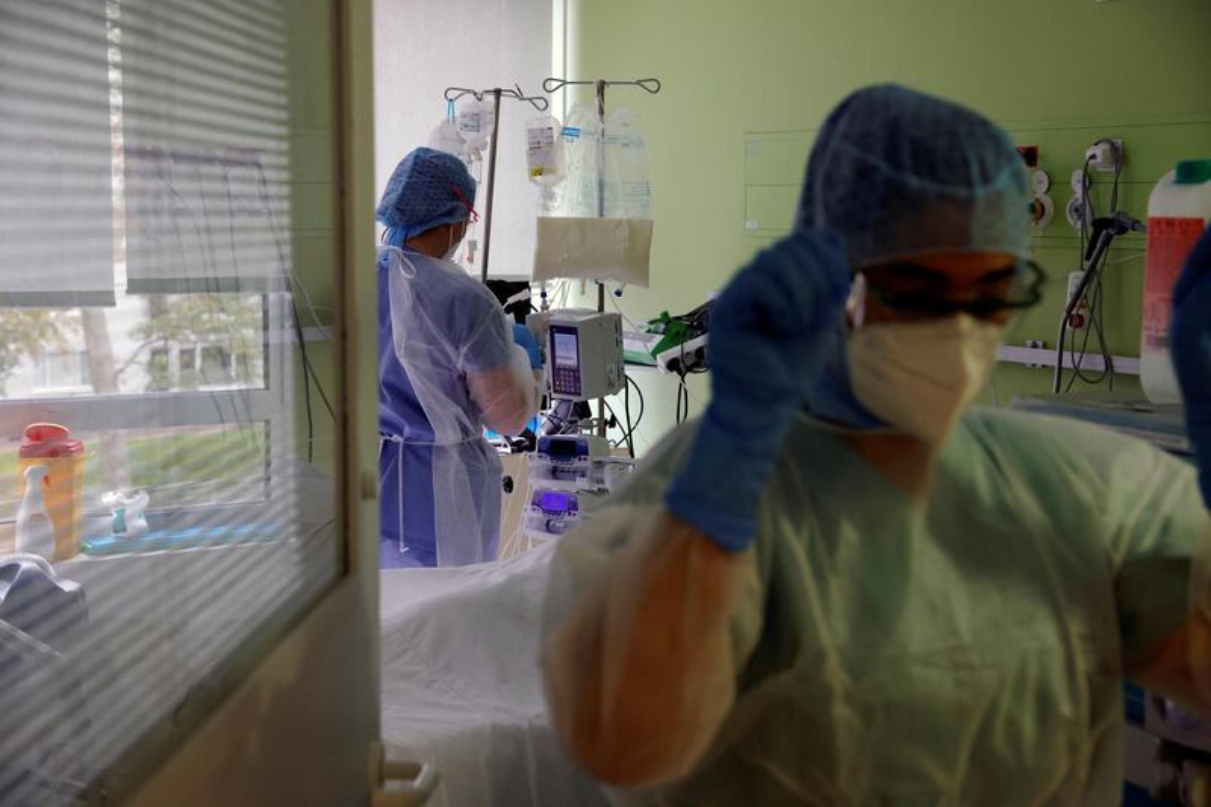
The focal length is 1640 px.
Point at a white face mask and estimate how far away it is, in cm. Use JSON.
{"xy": [922, 371], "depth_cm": 133.7}
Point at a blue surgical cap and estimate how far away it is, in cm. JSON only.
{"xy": [913, 179], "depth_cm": 133.1}
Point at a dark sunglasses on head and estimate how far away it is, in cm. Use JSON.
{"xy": [975, 306], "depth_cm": 134.6}
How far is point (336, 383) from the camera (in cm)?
144.8
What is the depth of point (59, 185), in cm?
102.5
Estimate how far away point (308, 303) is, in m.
1.440
